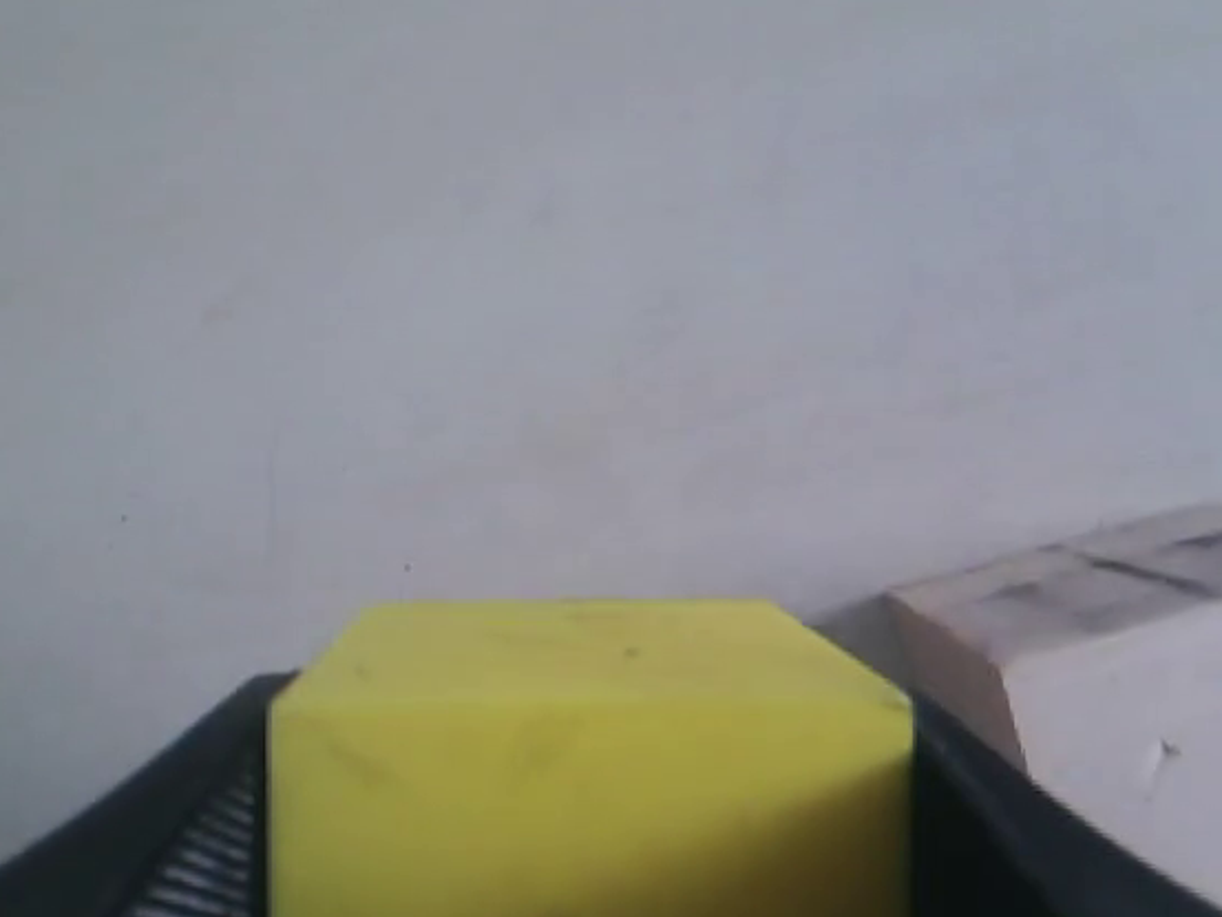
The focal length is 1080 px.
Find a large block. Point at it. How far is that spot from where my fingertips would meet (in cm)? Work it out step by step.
Where the fingertips would meet: pixel (600, 759), depth ≈ 12.0 cm
Large block: pixel (573, 823), depth ≈ 10.0 cm
Forward = object depth - fingertip depth = 10.0 - 12.0 = -2.0 cm
Right of the fingertips ≈ -0.3 cm
Down from the fingertips ≈ 0.0 cm
Total distance = √(forward² + right² + down²) = √((-2.0)² + (-0.3)² + 0.0²) = 2.0 cm
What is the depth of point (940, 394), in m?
0.260
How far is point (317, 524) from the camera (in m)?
0.267
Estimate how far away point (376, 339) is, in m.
0.264
